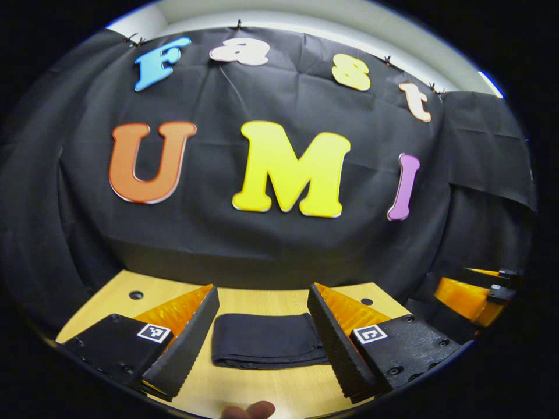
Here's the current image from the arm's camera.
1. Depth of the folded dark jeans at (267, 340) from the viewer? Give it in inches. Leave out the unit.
15
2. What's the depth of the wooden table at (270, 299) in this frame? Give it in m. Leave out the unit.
0.62
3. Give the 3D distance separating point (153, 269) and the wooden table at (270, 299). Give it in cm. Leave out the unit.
47
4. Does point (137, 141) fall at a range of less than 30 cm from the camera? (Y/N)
N.
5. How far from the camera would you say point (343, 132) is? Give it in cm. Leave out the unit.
55
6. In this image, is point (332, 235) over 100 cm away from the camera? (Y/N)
N.
